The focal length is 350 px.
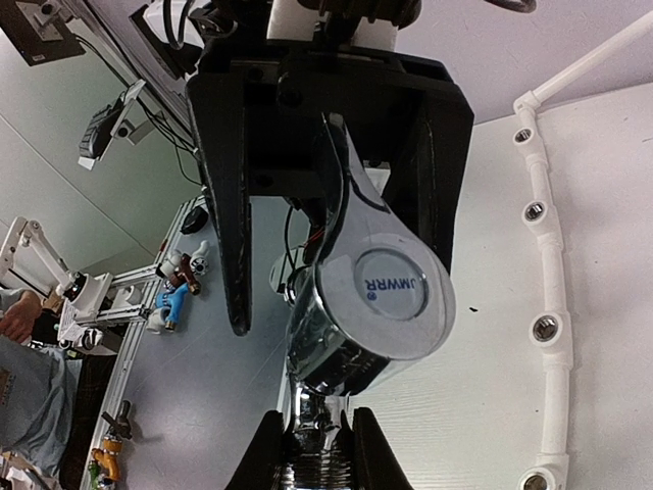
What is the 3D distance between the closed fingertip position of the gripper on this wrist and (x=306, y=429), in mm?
18

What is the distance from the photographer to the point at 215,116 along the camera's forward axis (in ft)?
0.328

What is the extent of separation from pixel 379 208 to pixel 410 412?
1.149 feet

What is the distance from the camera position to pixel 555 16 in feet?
1.343

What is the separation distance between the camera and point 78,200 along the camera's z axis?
5.195ft

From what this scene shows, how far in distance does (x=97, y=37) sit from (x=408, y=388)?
834 millimetres

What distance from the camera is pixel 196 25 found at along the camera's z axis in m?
0.229

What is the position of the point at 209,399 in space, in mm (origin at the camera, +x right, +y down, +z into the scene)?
(-177, 249, 514)

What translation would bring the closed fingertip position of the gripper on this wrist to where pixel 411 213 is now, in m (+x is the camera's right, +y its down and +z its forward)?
(0.036, -0.065, 0.049)

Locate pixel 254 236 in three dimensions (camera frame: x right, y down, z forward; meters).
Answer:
(-0.133, -0.020, 0.718)

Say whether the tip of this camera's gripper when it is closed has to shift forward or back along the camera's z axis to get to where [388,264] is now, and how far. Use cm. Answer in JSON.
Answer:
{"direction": "back", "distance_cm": 2.0}

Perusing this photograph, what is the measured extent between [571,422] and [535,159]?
1.170 feet

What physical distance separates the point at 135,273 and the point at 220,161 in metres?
0.940

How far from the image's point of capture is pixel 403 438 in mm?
344

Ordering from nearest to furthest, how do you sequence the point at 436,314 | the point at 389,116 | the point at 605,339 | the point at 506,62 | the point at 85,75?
the point at 436,314 → the point at 389,116 → the point at 605,339 → the point at 506,62 → the point at 85,75

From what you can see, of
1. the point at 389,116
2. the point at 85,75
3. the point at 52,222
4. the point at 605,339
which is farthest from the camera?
the point at 52,222

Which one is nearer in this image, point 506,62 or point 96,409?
point 506,62

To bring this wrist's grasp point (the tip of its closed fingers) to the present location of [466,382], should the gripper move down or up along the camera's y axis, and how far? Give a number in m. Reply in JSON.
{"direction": "down", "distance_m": 0.100}

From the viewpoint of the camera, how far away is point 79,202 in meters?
1.593

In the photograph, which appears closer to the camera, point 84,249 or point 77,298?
point 77,298

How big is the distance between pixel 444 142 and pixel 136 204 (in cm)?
189.0

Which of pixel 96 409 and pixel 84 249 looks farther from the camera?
pixel 84 249

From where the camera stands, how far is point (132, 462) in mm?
504

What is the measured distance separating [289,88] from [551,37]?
1.987 ft

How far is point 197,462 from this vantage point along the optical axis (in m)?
0.448

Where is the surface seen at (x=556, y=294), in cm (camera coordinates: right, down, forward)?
(26.0, 5.3, 32.4)

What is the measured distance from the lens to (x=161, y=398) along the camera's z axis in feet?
1.874
